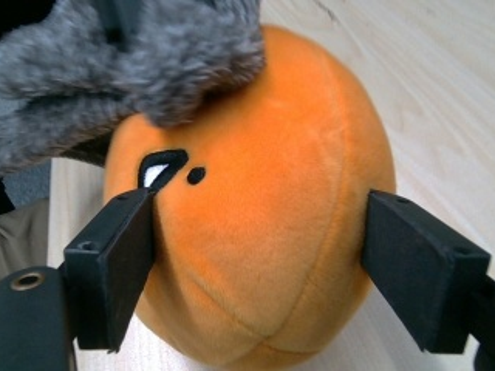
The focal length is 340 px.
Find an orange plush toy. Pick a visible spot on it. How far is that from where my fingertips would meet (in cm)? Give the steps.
Where the fingertips would meet: at (250, 205), depth ≈ 11.2 cm
Orange plush toy: at (266, 170), depth ≈ 10.0 cm
Ahead = object depth − fingertip depth = 10.0 − 11.2 = -1.2 cm
Right of the fingertips ≈ 0.4 cm
Down from the fingertips ≈ -1.1 cm
Distance = √(ahead² + right² + down²) = √((-1.2)² + 0.4² + (-1.1)²) = 1.7 cm
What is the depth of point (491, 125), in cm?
21.6
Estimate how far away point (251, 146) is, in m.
0.105
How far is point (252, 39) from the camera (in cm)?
10.8
